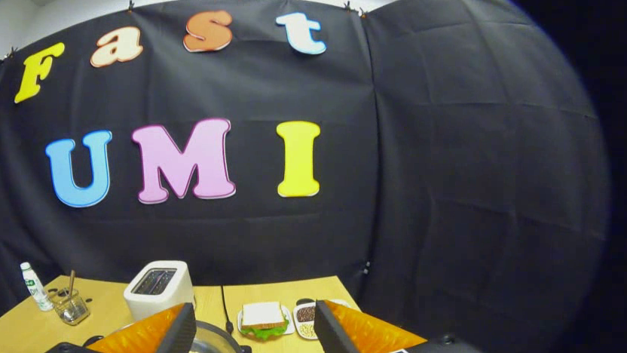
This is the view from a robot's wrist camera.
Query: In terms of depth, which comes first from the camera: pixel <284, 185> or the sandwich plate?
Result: The sandwich plate
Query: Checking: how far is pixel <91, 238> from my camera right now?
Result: 633 millimetres
